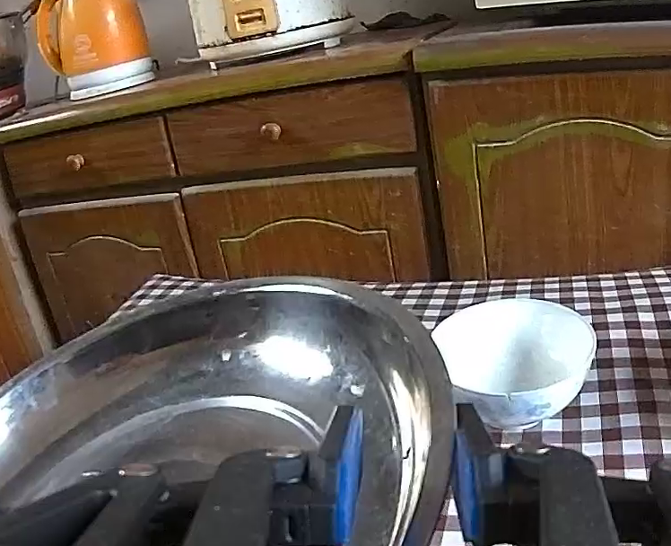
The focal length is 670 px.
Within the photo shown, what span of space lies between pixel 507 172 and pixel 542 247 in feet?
0.349

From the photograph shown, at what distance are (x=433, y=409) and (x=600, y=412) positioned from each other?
40.5 cm

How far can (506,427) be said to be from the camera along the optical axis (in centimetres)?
47.5

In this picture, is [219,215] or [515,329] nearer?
[515,329]

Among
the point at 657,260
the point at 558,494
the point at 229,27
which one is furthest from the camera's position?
the point at 229,27

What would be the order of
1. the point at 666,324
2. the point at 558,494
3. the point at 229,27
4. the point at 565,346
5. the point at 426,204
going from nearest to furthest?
the point at 558,494 < the point at 565,346 < the point at 666,324 < the point at 426,204 < the point at 229,27

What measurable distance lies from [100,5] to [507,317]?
0.901 meters

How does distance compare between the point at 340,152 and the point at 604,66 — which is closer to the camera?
the point at 604,66

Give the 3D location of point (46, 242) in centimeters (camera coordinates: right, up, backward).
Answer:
(-52.0, 5.1, -111.7)

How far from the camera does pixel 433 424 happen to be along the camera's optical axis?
0.131 meters

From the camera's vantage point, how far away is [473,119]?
78.4cm

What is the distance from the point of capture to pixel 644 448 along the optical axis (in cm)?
43.7

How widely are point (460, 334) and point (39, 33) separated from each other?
101.6 cm

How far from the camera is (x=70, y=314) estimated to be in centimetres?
117.6

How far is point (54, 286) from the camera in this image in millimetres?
1158

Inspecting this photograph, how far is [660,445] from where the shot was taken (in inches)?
17.08

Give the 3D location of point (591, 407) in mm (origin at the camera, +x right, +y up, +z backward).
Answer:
(200, -107, -492)

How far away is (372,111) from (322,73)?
0.082 meters

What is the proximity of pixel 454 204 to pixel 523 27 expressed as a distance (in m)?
0.247

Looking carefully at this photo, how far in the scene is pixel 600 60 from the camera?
698 millimetres

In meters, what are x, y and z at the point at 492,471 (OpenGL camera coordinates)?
(0.023, -0.030, -0.095)

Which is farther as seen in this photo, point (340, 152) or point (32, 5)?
point (32, 5)

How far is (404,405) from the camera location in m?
0.152
